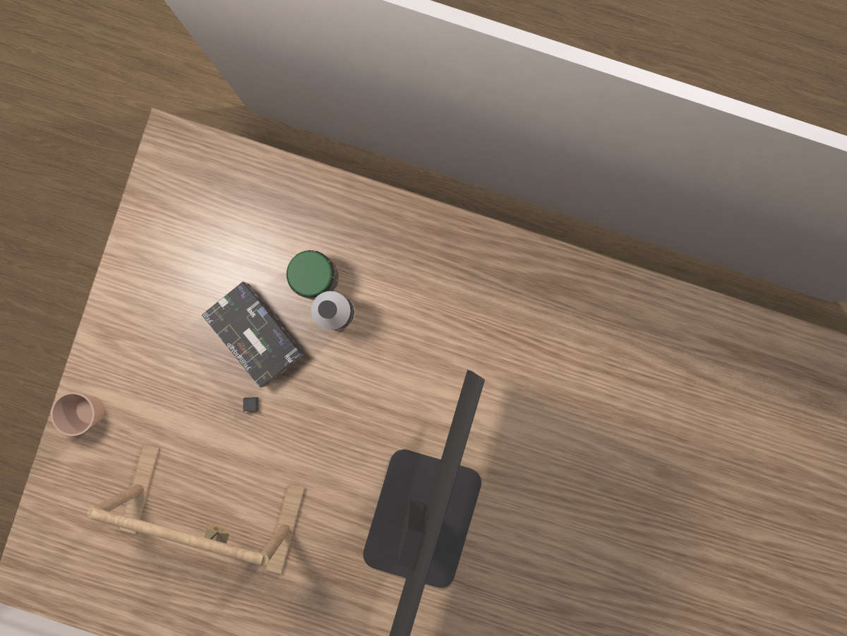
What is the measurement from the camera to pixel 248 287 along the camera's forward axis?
1688 mm

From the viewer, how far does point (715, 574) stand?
1.73 m

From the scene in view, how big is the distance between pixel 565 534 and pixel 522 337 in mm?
363

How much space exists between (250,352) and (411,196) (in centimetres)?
40.3

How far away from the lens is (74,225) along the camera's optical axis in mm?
2485

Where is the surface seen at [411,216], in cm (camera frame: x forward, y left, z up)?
(173.9, 2.2, 18.4)

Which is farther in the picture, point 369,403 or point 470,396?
point 369,403

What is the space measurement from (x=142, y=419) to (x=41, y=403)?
2.906ft

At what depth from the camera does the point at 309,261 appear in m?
1.63

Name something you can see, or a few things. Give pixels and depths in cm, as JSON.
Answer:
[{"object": "box", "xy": [253, 334], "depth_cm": 167.5}, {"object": "jar", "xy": [311, 274], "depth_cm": 162.8}]

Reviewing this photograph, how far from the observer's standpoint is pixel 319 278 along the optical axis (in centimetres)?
162.8

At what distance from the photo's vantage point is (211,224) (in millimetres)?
1739

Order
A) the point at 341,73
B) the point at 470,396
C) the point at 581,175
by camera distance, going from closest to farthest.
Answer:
the point at 470,396 < the point at 341,73 < the point at 581,175

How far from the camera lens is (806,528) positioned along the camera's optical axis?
1.73 m

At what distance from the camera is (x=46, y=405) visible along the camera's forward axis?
247.5 centimetres

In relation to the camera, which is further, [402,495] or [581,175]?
[581,175]

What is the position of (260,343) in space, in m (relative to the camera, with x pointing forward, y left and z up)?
(1.675, 0.285, -0.044)

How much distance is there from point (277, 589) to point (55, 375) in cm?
107.5
